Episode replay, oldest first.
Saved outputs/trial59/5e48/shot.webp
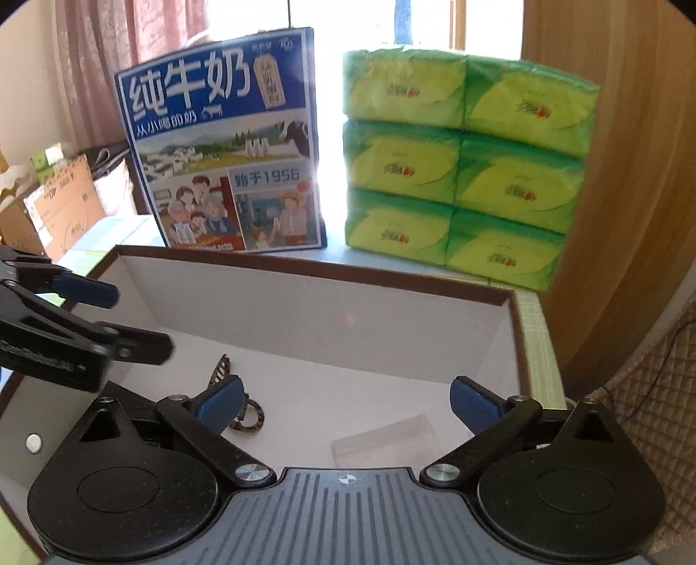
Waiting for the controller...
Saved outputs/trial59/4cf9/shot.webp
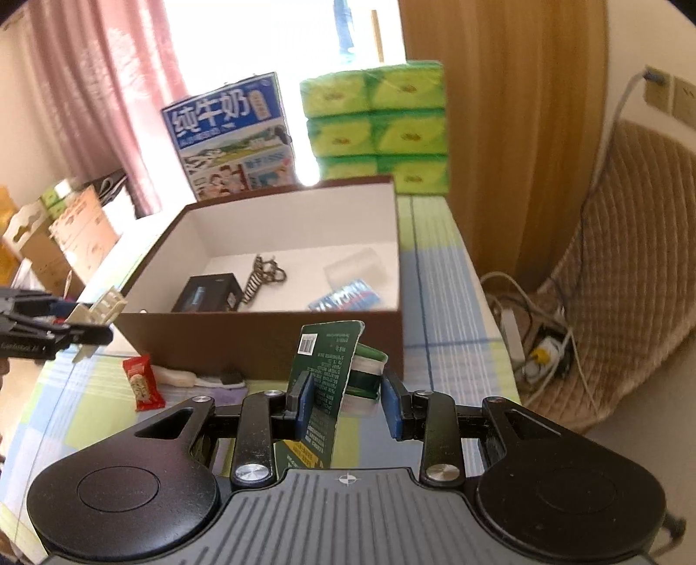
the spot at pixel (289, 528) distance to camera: 0.043 meters
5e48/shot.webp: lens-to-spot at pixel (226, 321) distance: 0.282 meters
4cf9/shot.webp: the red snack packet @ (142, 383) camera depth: 0.345 meters
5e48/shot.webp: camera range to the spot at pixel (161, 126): 0.280 meters
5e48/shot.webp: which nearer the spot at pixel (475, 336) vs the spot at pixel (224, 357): The spot at pixel (475, 336)
